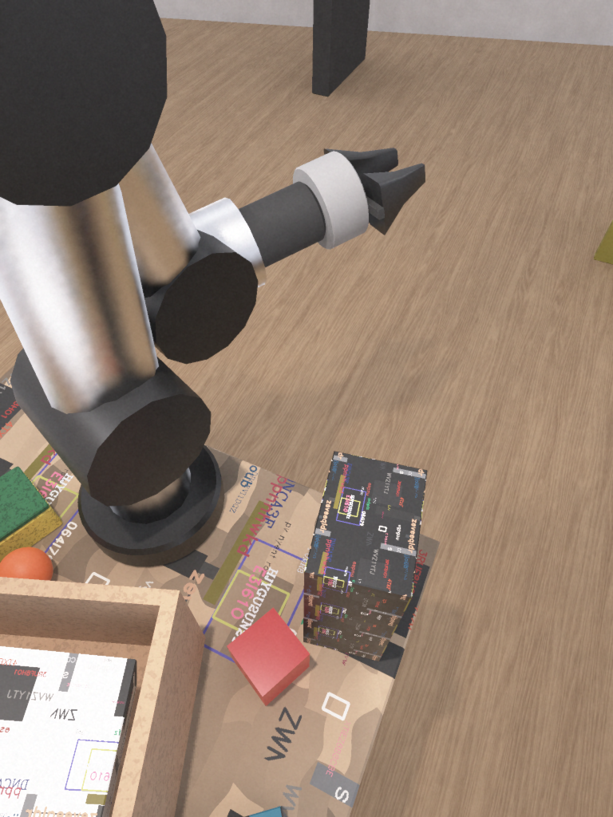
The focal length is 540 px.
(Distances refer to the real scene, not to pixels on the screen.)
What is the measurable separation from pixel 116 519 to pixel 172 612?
15.7 cm

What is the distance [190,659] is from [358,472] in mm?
191

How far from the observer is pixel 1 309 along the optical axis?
1554mm

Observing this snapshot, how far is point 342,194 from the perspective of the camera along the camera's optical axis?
1.425ft

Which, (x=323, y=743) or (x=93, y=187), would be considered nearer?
(x=93, y=187)

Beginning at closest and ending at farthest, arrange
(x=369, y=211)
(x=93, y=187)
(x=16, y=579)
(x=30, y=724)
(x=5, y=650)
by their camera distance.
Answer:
(x=93, y=187)
(x=30, y=724)
(x=5, y=650)
(x=16, y=579)
(x=369, y=211)

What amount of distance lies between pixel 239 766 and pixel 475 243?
1684 mm

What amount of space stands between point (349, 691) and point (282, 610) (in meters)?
0.083

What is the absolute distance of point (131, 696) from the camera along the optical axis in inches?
13.29

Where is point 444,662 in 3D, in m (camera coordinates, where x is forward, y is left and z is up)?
(1.001, -0.255, -0.471)

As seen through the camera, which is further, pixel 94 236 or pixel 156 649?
pixel 156 649

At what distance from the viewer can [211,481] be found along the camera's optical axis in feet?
1.637

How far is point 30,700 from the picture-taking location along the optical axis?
0.305m

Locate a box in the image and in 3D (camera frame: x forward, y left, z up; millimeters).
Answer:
(362, 554), at (323, -34, -88)

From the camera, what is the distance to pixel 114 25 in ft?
0.654

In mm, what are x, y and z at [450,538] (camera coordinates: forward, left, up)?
(1148, -306, -275)

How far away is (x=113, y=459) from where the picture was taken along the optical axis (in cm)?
35.0

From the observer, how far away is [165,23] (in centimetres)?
286.5
